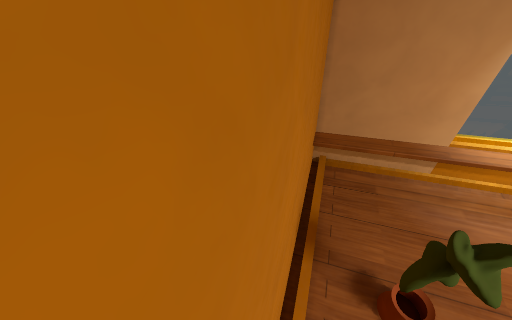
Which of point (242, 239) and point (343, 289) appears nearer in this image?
point (242, 239)

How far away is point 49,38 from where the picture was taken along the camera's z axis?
2.63 inches

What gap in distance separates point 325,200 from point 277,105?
2076 mm

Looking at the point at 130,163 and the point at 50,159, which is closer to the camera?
the point at 50,159

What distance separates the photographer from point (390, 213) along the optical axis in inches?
81.47

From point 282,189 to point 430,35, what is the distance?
6.261 feet

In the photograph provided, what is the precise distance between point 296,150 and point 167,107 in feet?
2.341

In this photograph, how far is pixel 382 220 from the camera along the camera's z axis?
2.019 m

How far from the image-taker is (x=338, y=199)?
2.246 m

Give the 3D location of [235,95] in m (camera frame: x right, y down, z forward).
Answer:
(-0.021, -0.065, 0.205)

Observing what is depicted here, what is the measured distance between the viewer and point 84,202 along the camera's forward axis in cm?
8.5

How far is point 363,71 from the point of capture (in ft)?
6.167

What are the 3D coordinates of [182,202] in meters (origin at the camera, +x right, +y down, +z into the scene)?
(-0.054, 0.031, 0.149)

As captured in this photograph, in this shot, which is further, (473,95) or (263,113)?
(473,95)

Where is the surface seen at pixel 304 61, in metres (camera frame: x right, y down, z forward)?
(0.149, -0.302, 0.626)

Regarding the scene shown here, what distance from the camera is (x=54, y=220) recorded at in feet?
0.249

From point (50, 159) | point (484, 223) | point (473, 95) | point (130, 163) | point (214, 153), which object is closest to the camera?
point (50, 159)

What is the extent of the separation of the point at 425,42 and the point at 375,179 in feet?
4.634

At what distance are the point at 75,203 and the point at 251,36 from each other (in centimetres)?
21.5

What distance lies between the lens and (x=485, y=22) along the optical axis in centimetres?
144.4

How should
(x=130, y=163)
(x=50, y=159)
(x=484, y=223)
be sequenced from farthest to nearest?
1. (x=484, y=223)
2. (x=130, y=163)
3. (x=50, y=159)

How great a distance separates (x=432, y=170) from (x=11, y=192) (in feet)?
9.909

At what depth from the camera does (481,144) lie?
2.001 metres
